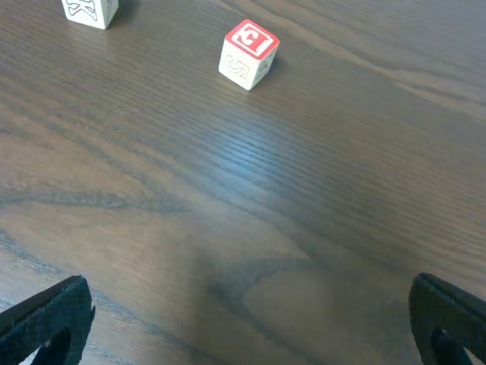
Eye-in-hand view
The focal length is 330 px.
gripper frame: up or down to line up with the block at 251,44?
up
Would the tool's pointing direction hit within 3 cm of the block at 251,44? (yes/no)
no
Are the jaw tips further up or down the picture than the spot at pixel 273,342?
up
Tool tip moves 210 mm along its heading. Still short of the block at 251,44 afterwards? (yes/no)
no
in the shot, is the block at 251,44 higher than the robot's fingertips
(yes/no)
yes
